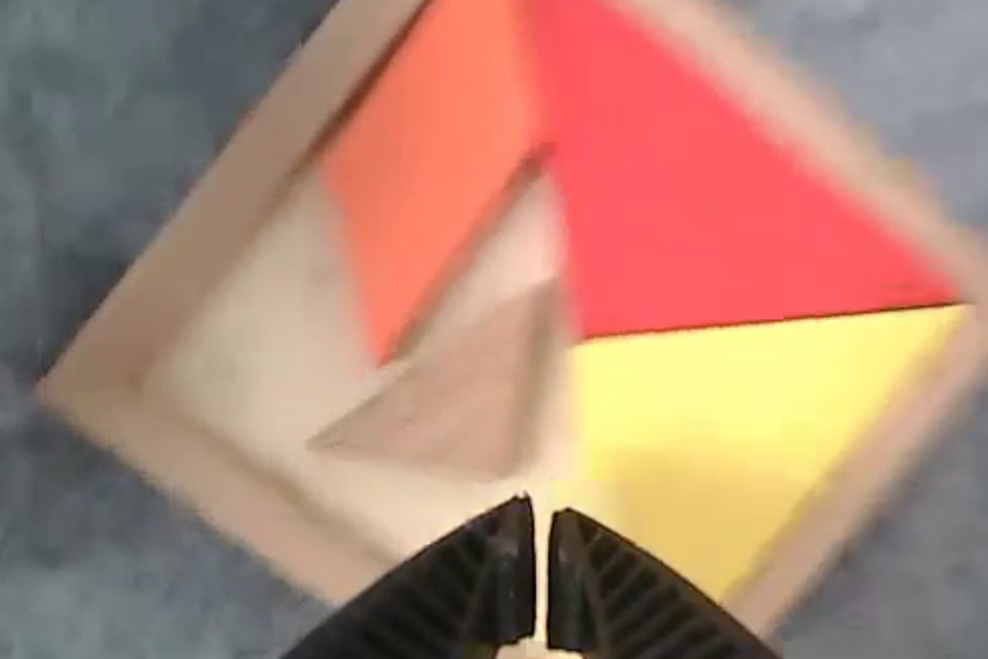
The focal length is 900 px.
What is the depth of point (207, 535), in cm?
16.0
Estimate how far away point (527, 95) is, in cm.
14.7
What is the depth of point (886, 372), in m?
0.157
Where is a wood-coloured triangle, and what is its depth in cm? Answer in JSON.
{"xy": [460, 396], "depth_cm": 15.7}
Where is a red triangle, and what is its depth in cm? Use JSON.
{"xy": [713, 185], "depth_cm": 15.1}
